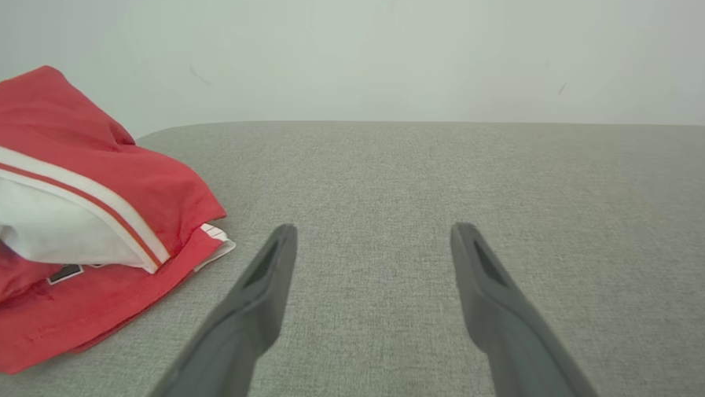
Please give distance of the point at (626, 38) from the garment seen at (23, 240).
Options: 24.6 cm | 74.8 cm | 42.9 cm
74.8 cm
Give the depth of the garment seen at (23, 240) relative to the camera.
Options: 19.2 cm | 11.9 cm
19.2 cm
Need to know if the point at (646, 221) is further from the camera than the point at (539, 131).
Options: No | Yes
No
Estimate the camera's range to the point at (464, 163).
Options: 117.7 cm | 35.0 cm | 64.2 cm
35.0 cm
